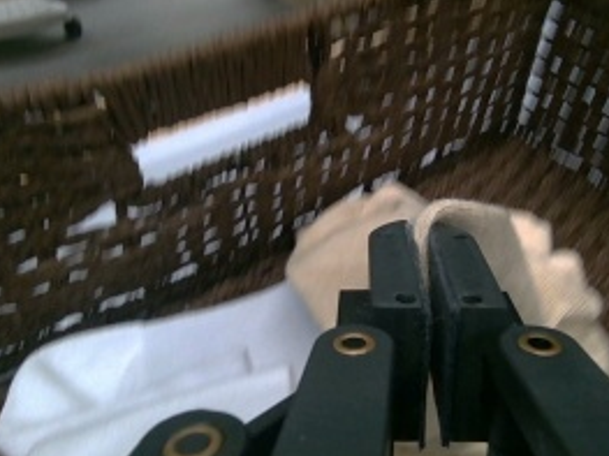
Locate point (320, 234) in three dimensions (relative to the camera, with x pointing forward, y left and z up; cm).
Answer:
(22.4, -0.8, -0.3)

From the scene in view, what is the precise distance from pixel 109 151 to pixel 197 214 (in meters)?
0.04

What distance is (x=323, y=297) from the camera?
184 mm

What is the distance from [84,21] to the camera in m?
1.81

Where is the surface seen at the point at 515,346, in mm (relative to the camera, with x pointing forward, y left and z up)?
(69, -30, -17)

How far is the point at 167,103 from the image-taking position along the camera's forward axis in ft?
0.61

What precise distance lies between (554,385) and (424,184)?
228 millimetres

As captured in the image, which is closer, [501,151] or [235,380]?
[235,380]

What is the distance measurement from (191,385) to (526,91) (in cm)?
24.7

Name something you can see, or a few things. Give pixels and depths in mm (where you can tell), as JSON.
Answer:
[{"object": "beige cloth", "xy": [556, 283], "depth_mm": 205}, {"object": "white cloth", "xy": [142, 387]}]

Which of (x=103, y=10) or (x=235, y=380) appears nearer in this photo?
(x=235, y=380)

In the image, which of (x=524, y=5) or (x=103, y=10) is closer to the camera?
(x=524, y=5)

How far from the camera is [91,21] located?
1.81 m

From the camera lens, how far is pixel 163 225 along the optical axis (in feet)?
0.69

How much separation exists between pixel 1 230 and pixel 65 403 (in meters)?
0.07

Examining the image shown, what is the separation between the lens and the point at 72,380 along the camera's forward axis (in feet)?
0.67

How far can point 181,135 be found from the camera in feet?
0.67

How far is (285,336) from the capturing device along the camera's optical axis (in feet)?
0.70
